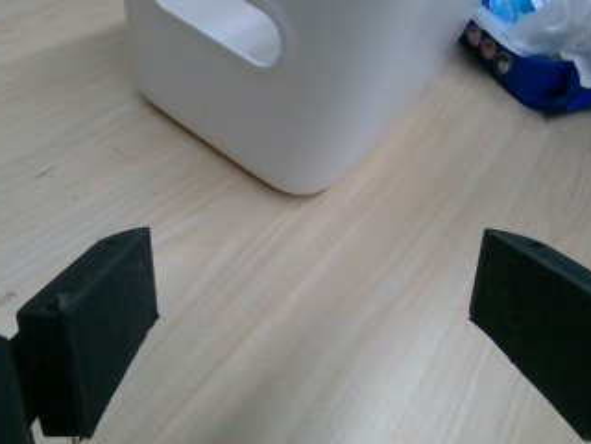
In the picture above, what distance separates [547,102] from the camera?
39.6 centimetres

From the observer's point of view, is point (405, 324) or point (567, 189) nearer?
point (405, 324)

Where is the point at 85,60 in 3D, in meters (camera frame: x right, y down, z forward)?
(-0.161, -0.124, 0.297)

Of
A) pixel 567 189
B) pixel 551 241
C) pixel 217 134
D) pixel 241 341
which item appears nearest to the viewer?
pixel 241 341

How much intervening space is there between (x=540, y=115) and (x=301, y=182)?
298 millimetres

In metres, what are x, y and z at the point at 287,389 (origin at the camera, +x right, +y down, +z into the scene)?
(-0.004, 0.080, 0.191)

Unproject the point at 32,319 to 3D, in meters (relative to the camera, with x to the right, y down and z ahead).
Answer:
(-0.041, 0.015, 0.060)

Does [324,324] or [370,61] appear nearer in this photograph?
[370,61]

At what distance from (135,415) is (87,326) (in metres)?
0.126

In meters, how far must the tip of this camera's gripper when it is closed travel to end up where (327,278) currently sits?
0.124

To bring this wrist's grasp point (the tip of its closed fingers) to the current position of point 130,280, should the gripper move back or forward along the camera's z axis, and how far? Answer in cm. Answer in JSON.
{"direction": "back", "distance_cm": 3.1}

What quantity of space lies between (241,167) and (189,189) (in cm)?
4.0

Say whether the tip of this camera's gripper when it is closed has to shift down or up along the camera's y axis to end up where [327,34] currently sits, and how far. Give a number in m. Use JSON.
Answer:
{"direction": "up", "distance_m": 0.086}

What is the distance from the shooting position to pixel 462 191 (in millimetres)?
309

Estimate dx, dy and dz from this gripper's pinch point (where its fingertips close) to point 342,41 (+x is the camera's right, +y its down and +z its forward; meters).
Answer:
(0.014, -0.083, 0.057)

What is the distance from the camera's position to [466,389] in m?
0.213

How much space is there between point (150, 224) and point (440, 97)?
29.5cm

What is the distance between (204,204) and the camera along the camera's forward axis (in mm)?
243

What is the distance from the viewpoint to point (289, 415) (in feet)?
0.605

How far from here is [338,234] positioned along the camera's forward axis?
0.255 m

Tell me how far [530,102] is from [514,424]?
0.320m

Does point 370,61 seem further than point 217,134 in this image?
No

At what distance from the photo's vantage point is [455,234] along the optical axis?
0.280 m

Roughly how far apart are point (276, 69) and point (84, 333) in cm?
15.9

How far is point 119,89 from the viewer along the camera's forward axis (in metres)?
0.286

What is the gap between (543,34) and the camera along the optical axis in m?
0.388

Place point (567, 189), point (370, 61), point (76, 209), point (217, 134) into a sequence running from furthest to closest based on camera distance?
point (567, 189)
point (217, 134)
point (76, 209)
point (370, 61)
